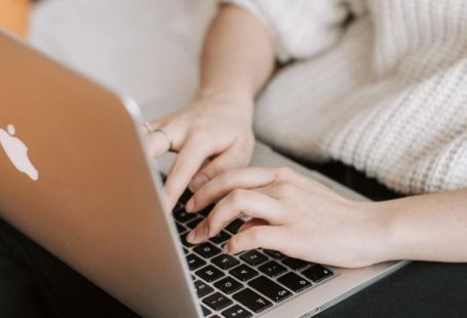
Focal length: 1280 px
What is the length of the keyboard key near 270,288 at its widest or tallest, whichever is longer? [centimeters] 2.6 cm
